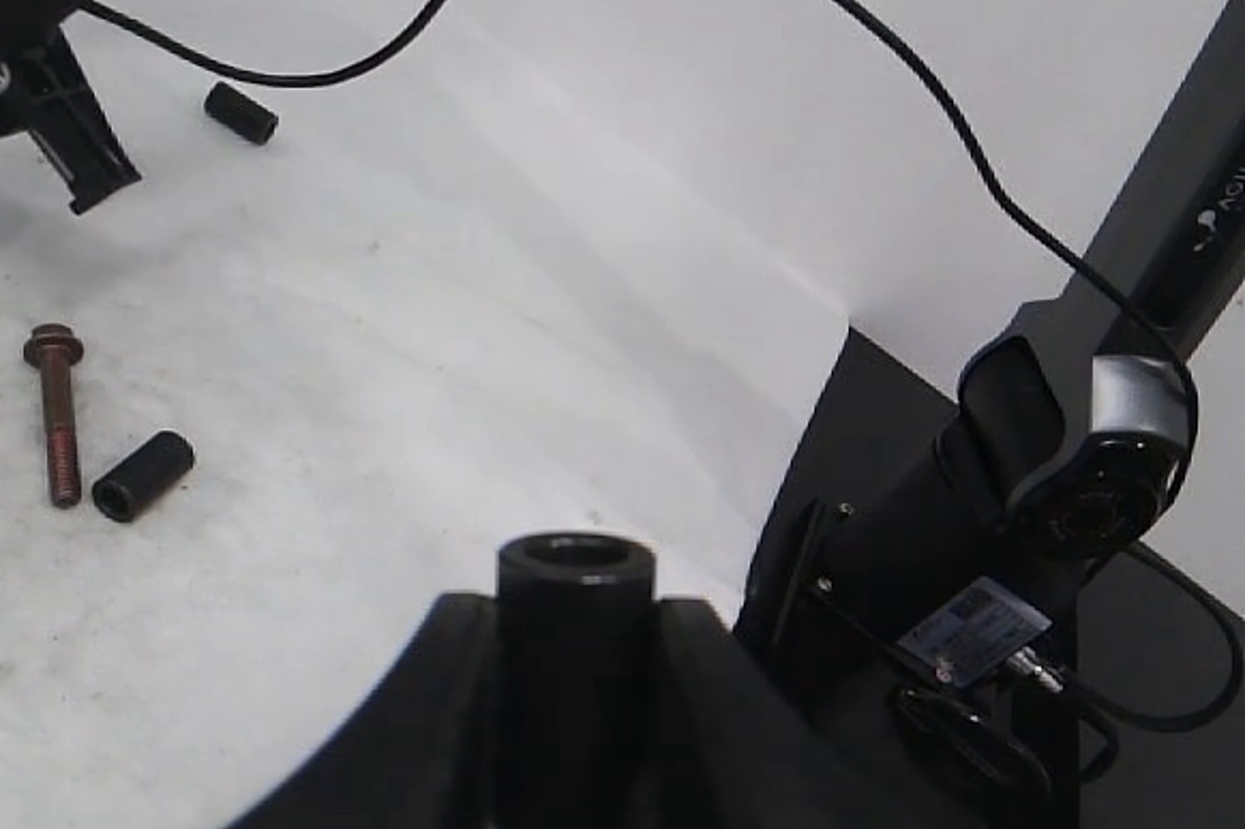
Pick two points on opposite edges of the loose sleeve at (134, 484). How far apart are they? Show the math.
Actual span ≈ 3.6 cm
Endpoints: (101, 511), (187, 443)
Apparent span = √((187 - 101)² + (511 - 443)²) = 110 px
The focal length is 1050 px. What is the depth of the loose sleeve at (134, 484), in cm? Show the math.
Distance = focal length × actual span / apparent span = 1050 × 3.6 / 110 = 34.4 cm
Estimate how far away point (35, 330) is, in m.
0.385
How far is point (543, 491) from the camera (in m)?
0.476
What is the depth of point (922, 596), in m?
0.493
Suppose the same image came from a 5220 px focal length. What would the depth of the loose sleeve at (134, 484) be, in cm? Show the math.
Distance = focal length × actual span / apparent span = 5220 × 3.6 / 110 = 170.8 cm
